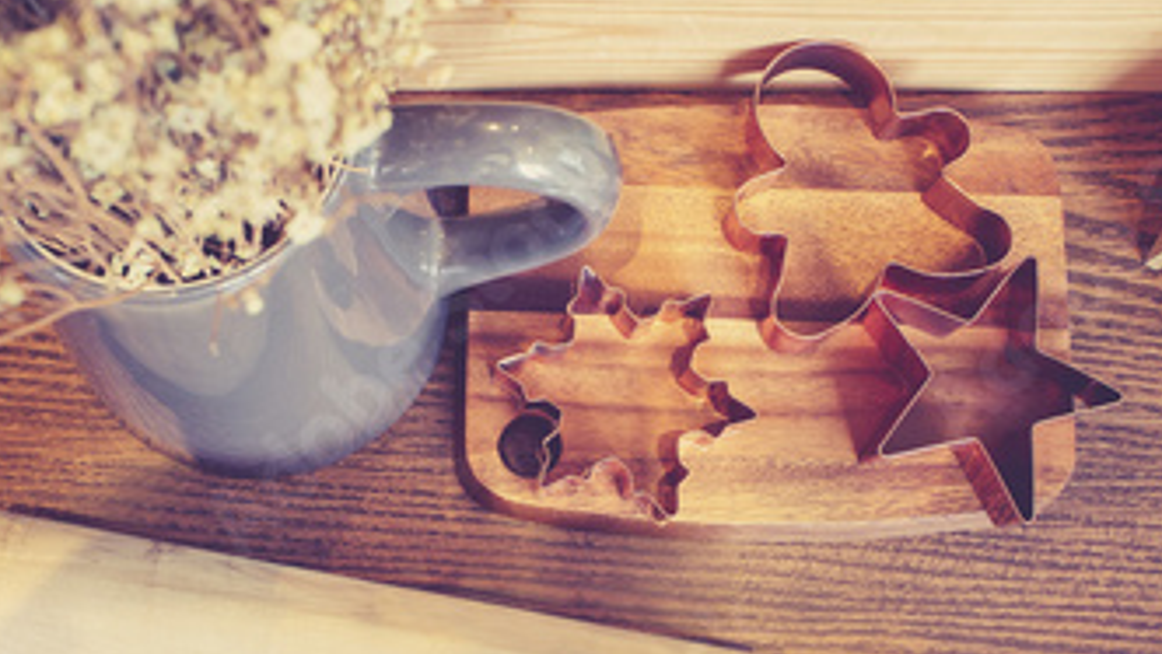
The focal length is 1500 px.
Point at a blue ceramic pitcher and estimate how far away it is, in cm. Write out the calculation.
Location: (344, 292)
Endpoints: (127, 424), (603, 138)
Size in the image = sqrt((603 - 127)^2 + (424 - 138)^2) = 555 px
Physical size: about 13.7 cm
Depth = focal length * physical size / size in the image = 1500 * 13.7 / 555 = 37.0 cm
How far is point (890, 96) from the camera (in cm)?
45.4
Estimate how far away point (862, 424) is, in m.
0.453
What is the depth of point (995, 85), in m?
0.479
